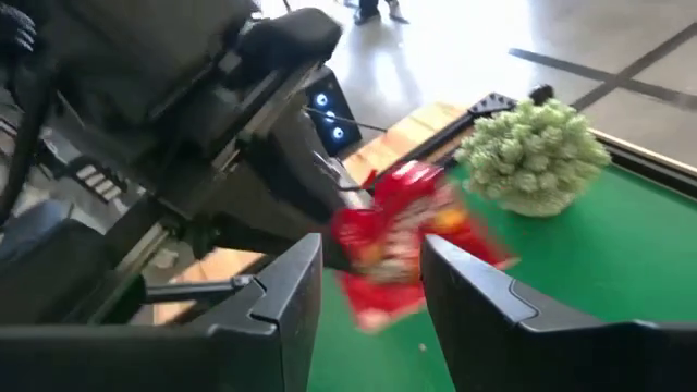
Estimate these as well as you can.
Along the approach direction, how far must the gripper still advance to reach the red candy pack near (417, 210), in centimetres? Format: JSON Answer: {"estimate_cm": 3.0}
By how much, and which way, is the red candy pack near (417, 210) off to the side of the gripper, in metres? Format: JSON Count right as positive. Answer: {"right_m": 0.017}
